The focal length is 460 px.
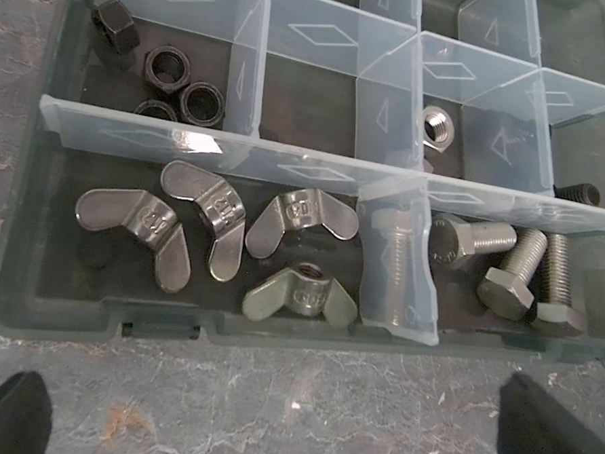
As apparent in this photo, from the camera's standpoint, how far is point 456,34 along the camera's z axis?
28.3cm

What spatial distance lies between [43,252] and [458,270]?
20.7cm

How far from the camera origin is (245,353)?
21.4 centimetres

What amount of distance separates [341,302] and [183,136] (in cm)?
10.5

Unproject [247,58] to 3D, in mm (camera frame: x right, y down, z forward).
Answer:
(-23, -66, 181)

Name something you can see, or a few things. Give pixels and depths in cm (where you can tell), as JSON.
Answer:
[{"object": "dark grey plastic organizer box", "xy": [66, 307]}, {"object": "single silver hex nut", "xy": [439, 127], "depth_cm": 25.9}]

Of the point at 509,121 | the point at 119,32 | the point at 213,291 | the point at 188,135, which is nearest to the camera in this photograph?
the point at 188,135

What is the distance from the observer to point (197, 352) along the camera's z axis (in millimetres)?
205

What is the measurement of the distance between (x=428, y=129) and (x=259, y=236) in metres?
0.119

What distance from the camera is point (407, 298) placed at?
198 mm

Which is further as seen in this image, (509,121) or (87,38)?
(509,121)

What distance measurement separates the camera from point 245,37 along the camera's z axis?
0.189 meters

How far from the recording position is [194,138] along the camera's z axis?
158 millimetres

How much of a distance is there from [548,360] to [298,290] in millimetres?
112

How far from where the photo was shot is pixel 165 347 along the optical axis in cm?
20.0

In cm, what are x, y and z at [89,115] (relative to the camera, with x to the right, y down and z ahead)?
(-7.1, -3.5, 14.3)

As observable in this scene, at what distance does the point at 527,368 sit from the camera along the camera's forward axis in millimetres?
279

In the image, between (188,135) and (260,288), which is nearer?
(188,135)
